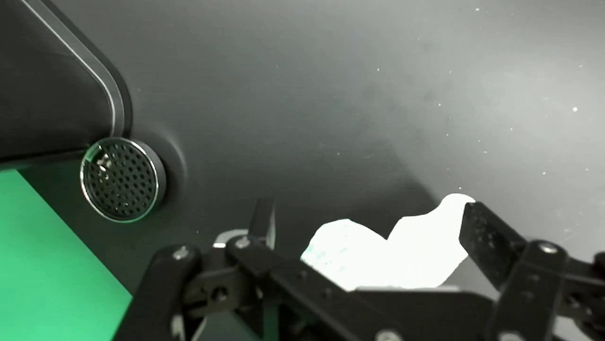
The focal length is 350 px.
**Question:** Which is farther from the spot the photo was taken from, the surface at (4, 78) or the round drip tray @ (124, 179)?
Options: the round drip tray @ (124, 179) | the surface at (4, 78)
**Answer:** the round drip tray @ (124, 179)

**Question:** Which is farther from the spot the photo was taken from, the surface at (72, 278) or the surface at (557, 280)?
Options: the surface at (557, 280) | the surface at (72, 278)
**Answer:** the surface at (72, 278)

**Question:** Which is farther from the spot the photo was taken from, the surface at (178, 24) or the surface at (535, 37)?
Options: the surface at (535, 37) | the surface at (178, 24)
**Answer:** the surface at (178, 24)

**Question:** depth from camera for the surface at (123, 152)
Options: 8.8 cm | 17.5 cm | 70.4 cm | 35.1 cm
**Answer:** 35.1 cm

**Question:** What's the length of the vector from the round drip tray @ (124, 179) to the surface at (314, 217)?
Options: 20.0 cm | 2.6 cm | 10.2 cm | 5.1 cm
**Answer:** 20.0 cm

**Question:** What's the 3D distance the surface at (178, 24) to the surface at (72, 278)?
Options: 30.8 cm | 15.3 cm
**Answer:** 30.8 cm

**Question:** how far away is the surface at (4, 78) from the surface at (557, 280)
Options: 25.5 cm | 37.3 cm | 17.5 cm | 54.5 cm
**Answer:** 37.3 cm

**Question:** the depth at the surface at (314, 217)?
Options: 36.0 cm | 19.7 cm
**Answer:** 36.0 cm

